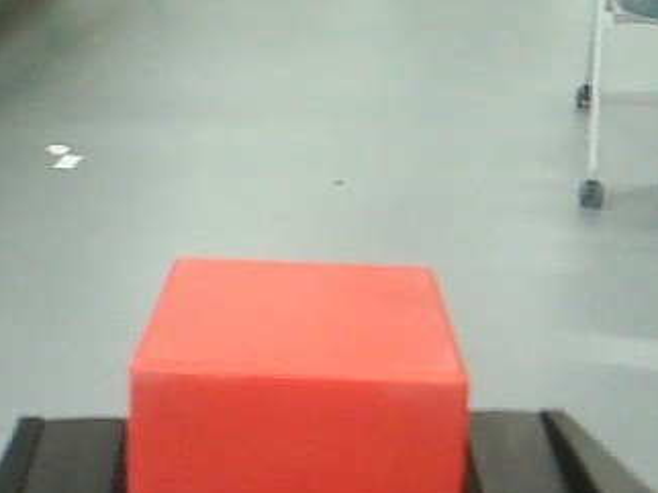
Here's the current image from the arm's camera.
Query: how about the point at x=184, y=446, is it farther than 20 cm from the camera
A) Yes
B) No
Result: B)
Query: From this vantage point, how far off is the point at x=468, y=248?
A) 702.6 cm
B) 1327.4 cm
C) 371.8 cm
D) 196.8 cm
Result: D)
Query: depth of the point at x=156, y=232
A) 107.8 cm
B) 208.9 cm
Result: B)
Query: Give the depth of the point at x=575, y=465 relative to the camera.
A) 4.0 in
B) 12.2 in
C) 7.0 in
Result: A)
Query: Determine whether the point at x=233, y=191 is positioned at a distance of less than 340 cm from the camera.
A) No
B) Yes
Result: B)
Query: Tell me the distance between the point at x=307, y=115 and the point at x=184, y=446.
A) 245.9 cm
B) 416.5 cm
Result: A)
